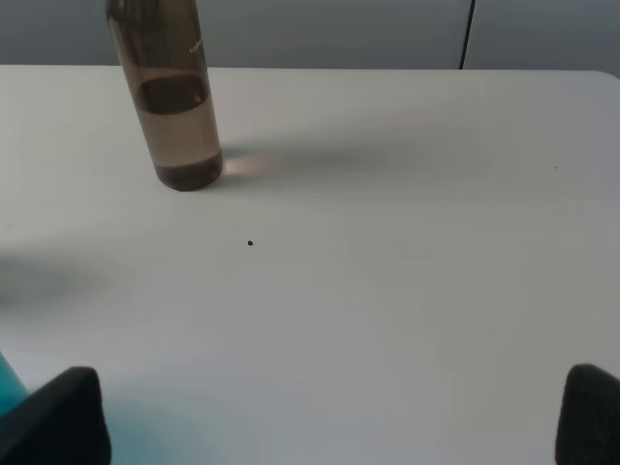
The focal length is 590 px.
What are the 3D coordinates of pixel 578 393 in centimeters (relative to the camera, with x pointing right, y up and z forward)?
(5.3, -3.2, 11.7)

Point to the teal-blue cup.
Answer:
[9,383]

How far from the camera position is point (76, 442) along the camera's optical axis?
11.1 centimetres

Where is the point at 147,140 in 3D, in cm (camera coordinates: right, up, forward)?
(-12.7, 7.1, 45.7)

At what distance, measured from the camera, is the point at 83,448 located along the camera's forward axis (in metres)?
0.117

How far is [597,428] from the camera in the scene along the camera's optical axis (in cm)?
11.1

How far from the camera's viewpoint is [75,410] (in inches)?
4.35

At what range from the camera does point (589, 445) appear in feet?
0.367

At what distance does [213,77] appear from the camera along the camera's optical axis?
1.972 feet

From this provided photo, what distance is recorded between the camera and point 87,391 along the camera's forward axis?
4.69 inches

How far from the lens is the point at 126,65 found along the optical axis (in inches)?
15.73
